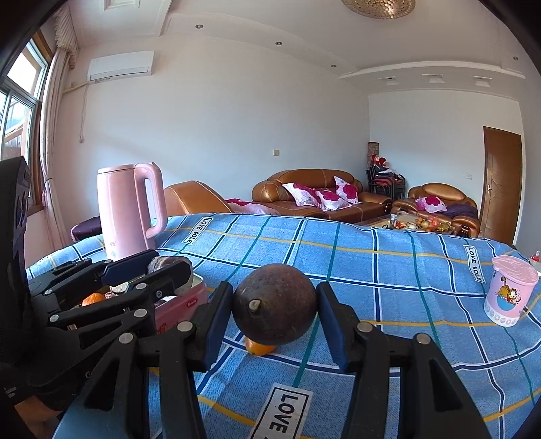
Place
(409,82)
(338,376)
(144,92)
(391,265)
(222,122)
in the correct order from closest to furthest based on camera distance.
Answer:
(338,376), (391,265), (144,92), (222,122), (409,82)

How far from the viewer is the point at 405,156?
3.317 meters

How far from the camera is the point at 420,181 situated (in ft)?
10.378

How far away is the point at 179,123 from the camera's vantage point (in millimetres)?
1945

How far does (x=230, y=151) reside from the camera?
2.397 m

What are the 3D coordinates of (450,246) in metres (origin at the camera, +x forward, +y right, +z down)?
(0.303, 0.356, 0.028)

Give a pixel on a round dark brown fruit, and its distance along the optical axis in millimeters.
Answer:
(275, 304), 93 millimeters

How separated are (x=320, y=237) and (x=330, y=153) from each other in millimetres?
3337

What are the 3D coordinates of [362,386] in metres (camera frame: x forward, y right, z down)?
(0.043, 0.026, 0.044)

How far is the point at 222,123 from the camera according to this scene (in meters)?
2.233

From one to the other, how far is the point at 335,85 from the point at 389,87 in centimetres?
123.4

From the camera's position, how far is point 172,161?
2036 millimetres

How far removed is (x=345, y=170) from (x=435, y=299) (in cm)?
374.6

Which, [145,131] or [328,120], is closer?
[145,131]

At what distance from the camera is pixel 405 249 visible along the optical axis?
0.329 m

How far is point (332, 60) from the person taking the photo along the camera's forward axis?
8.079 ft

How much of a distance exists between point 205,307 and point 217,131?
2.564 metres

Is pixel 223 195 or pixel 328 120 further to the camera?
pixel 328 120

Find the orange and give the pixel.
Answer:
[93,299]
